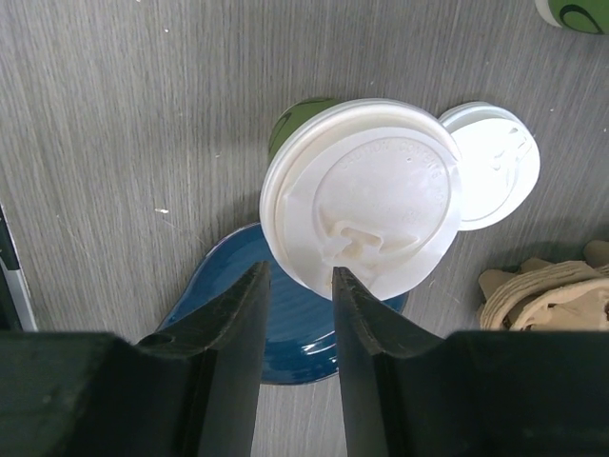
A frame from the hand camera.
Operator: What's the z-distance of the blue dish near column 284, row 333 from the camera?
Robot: 308 millimetres.
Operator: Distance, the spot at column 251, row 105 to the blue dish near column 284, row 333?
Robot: 182 millimetres.
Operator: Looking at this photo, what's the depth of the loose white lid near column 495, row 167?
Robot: 255 millimetres.
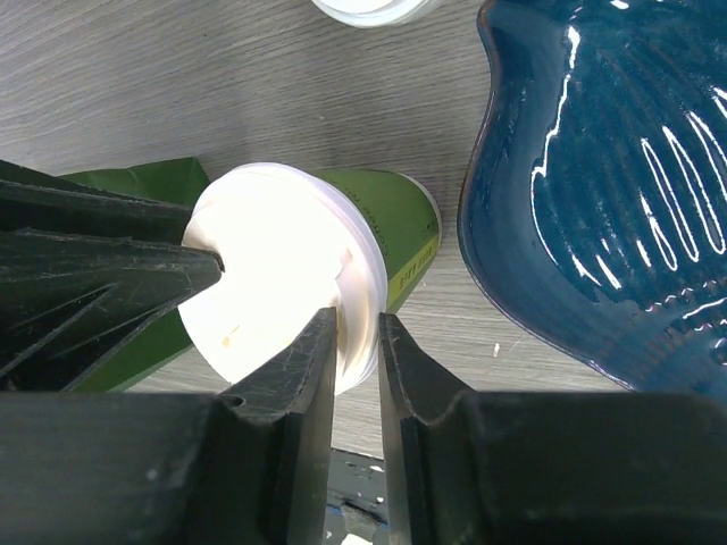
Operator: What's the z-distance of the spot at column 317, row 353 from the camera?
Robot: 104 millimetres.
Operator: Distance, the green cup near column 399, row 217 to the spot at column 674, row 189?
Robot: 113 millimetres.
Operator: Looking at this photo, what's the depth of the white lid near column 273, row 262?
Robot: 147 millimetres.
